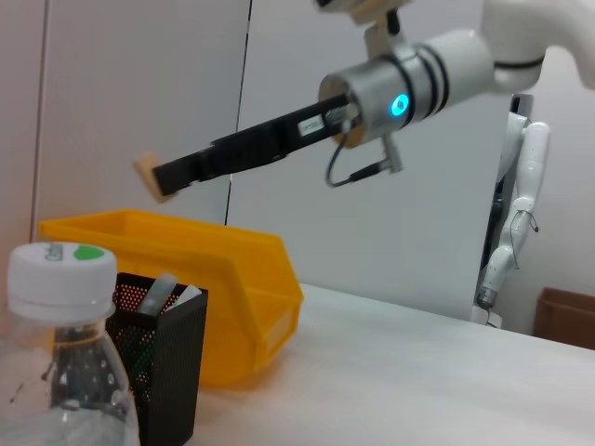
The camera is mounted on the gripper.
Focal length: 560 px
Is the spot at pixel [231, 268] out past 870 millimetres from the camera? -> Nope.
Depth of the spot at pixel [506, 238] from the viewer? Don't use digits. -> Two thousand one hundred seventy-five millimetres.
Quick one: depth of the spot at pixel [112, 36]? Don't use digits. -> Six hundred three millimetres.
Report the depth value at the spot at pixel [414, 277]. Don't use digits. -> Eight hundred forty-one millimetres.
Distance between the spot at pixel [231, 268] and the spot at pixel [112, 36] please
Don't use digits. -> Three hundred twelve millimetres.
